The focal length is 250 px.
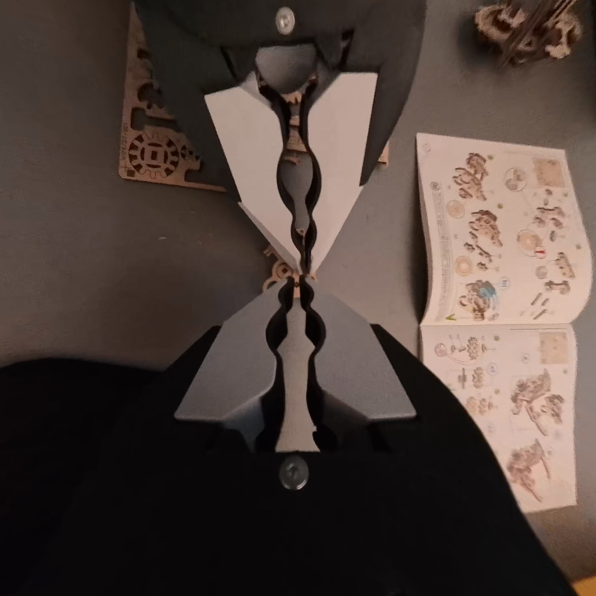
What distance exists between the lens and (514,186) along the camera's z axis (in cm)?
20.3

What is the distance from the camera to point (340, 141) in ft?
0.337

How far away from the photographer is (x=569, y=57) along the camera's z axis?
0.221 meters

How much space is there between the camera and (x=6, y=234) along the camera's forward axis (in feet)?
0.499

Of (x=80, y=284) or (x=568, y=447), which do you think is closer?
(x=80, y=284)

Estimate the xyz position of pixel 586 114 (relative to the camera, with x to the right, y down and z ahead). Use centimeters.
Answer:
(25.7, -16.4, 22.3)

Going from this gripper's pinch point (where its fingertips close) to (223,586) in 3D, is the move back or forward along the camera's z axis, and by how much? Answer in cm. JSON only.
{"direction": "back", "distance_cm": 11.6}

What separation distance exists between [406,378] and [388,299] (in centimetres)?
12.5

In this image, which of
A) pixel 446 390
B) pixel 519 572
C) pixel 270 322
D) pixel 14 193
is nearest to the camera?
pixel 519 572

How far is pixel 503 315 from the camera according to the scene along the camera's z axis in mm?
198

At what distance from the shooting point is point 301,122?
100mm

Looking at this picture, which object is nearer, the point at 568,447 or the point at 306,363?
the point at 306,363

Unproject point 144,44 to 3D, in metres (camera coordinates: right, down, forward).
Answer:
(-0.100, -0.166, 0.164)

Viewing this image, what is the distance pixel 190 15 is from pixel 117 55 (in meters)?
0.146

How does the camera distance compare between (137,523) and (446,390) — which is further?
(446,390)

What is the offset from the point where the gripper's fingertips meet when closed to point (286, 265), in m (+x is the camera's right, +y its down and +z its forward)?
(-0.006, -0.010, 0.020)

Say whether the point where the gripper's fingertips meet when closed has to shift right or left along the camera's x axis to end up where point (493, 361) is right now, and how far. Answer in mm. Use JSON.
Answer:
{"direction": "right", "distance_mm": 158}

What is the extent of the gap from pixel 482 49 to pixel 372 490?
32.3 cm

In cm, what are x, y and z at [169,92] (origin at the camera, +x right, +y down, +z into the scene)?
(-4.5, -7.3, 8.8)

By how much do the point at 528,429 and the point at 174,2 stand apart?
0.326 metres

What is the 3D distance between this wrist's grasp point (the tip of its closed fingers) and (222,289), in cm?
5.4

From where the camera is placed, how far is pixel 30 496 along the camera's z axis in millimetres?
135

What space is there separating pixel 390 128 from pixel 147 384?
184mm

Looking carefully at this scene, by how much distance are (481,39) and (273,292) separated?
0.271m

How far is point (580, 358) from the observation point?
21.6 centimetres

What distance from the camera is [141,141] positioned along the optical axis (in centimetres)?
16.4

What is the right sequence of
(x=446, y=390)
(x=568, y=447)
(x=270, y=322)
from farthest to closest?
(x=568, y=447)
(x=270, y=322)
(x=446, y=390)
